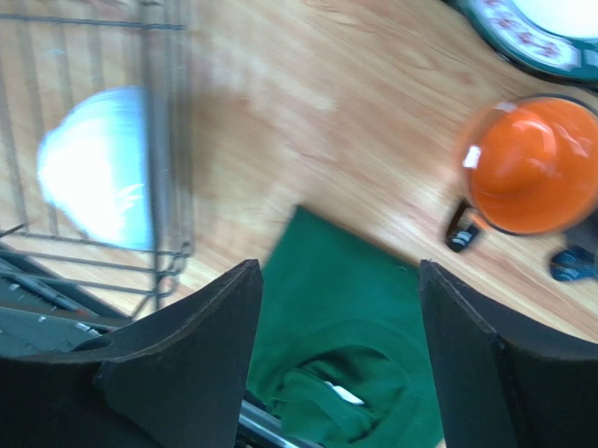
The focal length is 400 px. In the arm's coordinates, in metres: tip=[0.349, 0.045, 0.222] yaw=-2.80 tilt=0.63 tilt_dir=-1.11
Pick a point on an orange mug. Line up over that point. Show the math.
Orange mug: at (537, 165)
Going straight down, the gripper lands at: (364, 181)
Error right in the image: about 0.129 m
Error up in the image: about 0.019 m
Image right, in the arm's axes = (cos(yaw), sin(yaw)) = (cos(-2.80), sin(-2.80)) = (-0.942, -0.335)
Image up, in the arm's axes = (-sin(yaw), cos(yaw)) = (0.335, -0.942)
Move = error right * image right + error up * image up = 0.129 * (-0.942, -0.335) + 0.019 * (0.335, -0.942) = (-0.115, -0.061) m
Goal = tip + move = (0.349, 0.045) + (-0.115, -0.061) = (0.234, -0.016) m
Distance to move = sqrt((-0.115)^2 + (-0.061)^2) = 0.130 m
Lined up to begin with (within 0.02 m)? 0.130 >= 0.02, so no
